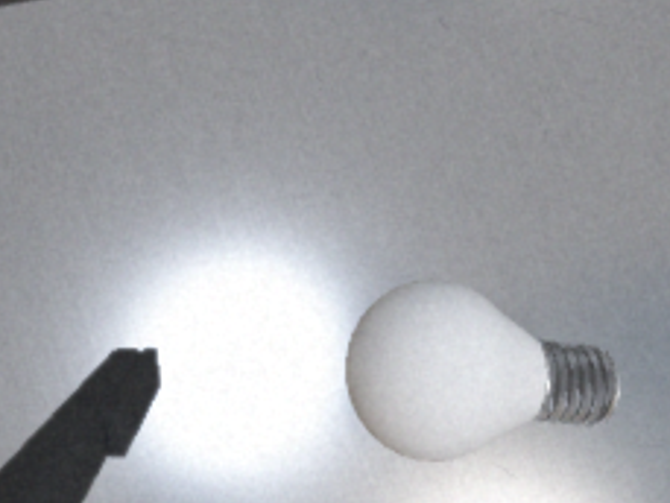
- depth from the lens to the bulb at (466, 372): 19cm
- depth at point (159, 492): 22cm
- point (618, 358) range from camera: 26cm
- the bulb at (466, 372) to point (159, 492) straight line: 10cm
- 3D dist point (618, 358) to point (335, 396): 11cm
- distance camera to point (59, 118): 23cm
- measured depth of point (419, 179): 26cm
